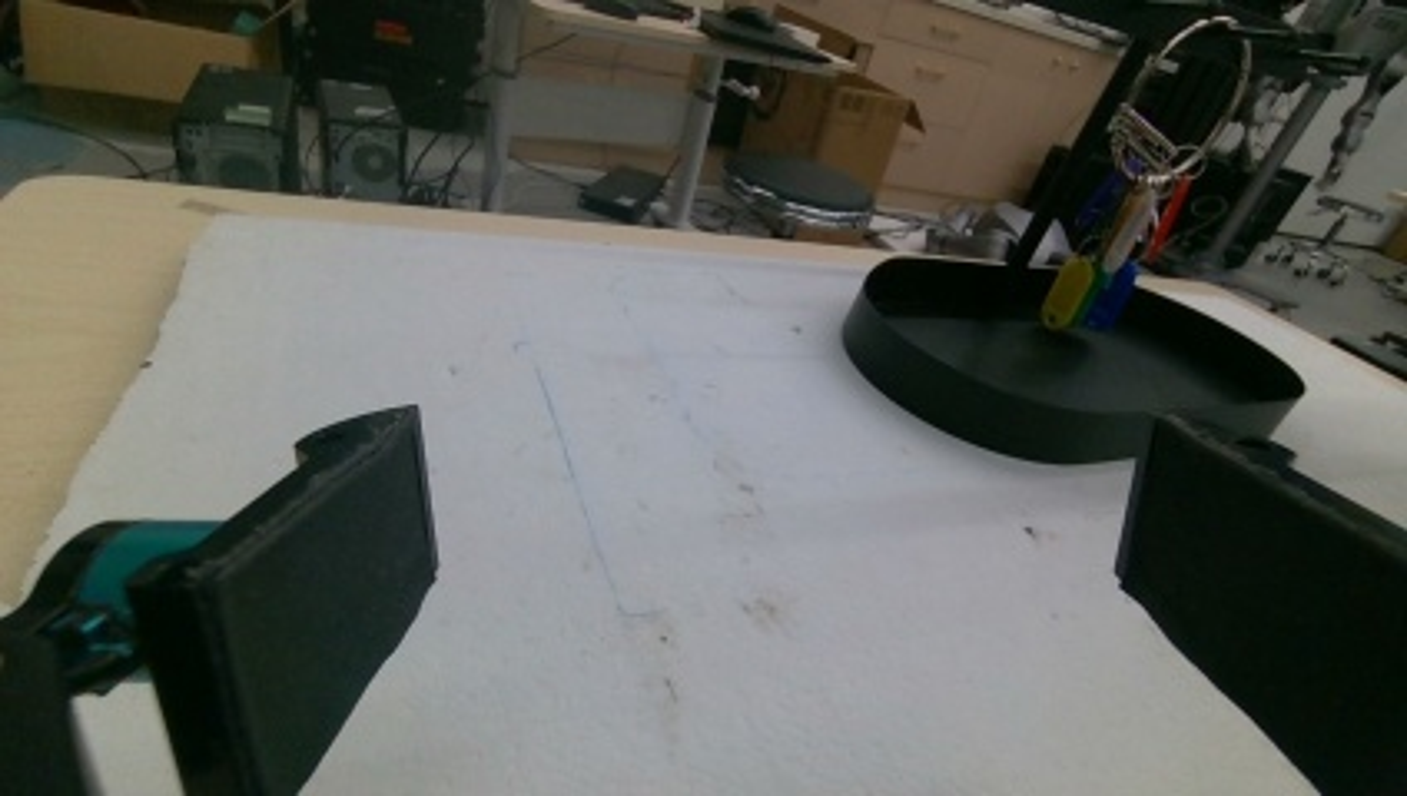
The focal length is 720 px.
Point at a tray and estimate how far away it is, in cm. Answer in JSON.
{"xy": [997, 426], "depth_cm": 32.8}
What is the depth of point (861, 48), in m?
2.541
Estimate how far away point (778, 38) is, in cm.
167.7
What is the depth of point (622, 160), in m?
2.710
